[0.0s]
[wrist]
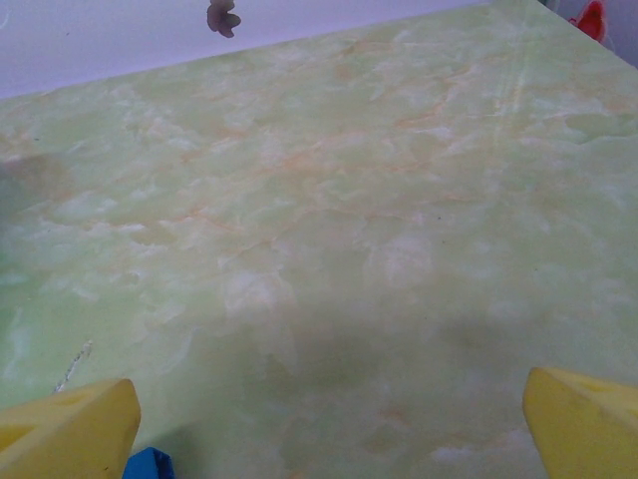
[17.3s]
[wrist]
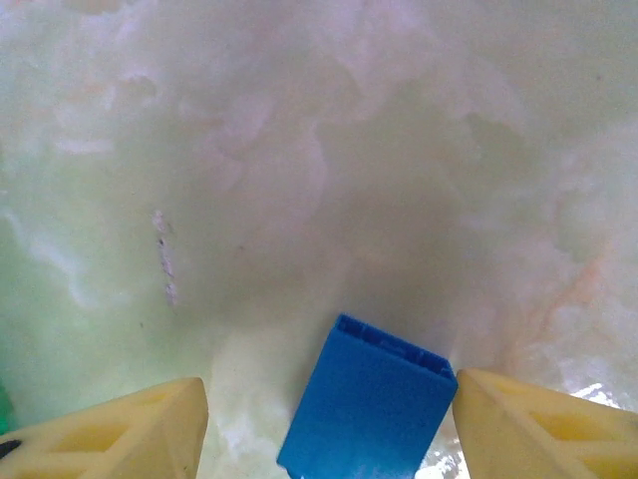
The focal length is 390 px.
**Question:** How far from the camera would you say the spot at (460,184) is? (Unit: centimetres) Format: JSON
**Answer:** {"value_cm": 9.8}

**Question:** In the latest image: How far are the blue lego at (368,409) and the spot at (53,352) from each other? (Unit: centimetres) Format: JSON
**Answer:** {"value_cm": 10.2}

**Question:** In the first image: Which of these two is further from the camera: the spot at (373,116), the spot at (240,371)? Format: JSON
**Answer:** {"value": "spot at (373,116)"}

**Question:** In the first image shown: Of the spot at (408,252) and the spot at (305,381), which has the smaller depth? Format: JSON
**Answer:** {"value": "spot at (305,381)"}

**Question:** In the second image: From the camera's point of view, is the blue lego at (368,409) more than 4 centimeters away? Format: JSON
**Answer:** {"value": true}

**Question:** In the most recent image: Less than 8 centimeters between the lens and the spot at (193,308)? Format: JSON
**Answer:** {"value": false}

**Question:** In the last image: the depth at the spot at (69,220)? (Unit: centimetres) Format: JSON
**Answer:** {"value_cm": 11.8}

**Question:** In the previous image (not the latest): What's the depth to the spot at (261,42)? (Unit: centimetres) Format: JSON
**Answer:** {"value_cm": 40.1}

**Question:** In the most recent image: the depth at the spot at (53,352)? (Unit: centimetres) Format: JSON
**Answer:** {"value_cm": 12.3}

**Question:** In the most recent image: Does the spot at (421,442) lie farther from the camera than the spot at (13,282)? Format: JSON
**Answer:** {"value": false}

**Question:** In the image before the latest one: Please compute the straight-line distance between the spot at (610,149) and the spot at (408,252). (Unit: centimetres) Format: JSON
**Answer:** {"value_cm": 14.0}

